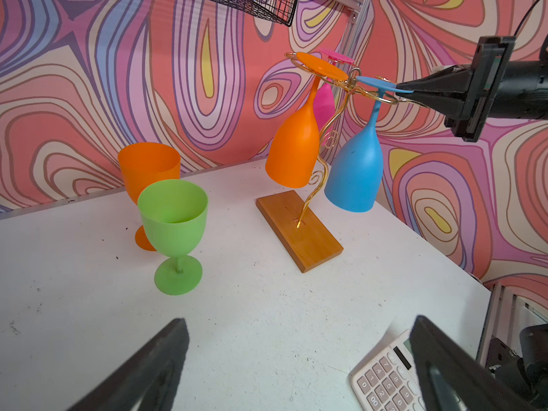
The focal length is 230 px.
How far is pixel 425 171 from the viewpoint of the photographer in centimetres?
65.4

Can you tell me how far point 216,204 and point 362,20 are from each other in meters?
0.68

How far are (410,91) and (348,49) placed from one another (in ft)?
1.93

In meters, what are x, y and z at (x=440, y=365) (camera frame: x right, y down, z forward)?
(0.056, 0.050, 0.072)

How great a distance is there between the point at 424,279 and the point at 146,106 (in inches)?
29.21

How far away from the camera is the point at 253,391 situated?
0.33 metres

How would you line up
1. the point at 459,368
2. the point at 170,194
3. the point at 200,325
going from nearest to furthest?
the point at 459,368 → the point at 170,194 → the point at 200,325

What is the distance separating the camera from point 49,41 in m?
0.39

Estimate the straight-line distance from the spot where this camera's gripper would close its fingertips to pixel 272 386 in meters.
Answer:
0.31

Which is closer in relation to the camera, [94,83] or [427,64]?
[94,83]

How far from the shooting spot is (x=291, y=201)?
2.003ft

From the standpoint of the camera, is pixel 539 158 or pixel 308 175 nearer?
pixel 308 175

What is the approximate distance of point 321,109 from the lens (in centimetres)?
48.7

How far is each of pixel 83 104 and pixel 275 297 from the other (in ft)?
1.58

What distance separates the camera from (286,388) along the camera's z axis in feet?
1.10

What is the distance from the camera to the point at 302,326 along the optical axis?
403mm

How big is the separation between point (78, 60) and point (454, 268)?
926 mm

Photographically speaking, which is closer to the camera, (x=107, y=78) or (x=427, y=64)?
(x=107, y=78)

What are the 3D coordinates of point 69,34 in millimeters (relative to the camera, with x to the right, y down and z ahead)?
(-320, -253, 393)

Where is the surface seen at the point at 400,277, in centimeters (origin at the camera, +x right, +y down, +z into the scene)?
(30.7, 16.1, 52.8)

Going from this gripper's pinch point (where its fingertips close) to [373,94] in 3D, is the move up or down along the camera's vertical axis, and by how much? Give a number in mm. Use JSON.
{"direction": "up", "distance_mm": 178}

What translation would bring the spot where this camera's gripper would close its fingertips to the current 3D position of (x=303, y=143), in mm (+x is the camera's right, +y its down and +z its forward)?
(37, -137, 247)

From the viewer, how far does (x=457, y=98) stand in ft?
0.81

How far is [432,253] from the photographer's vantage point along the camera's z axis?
614mm

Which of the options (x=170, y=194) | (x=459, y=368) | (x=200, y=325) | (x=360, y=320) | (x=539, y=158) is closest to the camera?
(x=459, y=368)

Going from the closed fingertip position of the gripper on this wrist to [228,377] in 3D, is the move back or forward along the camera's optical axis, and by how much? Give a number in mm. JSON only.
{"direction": "forward", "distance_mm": 240}

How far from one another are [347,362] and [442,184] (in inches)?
21.29
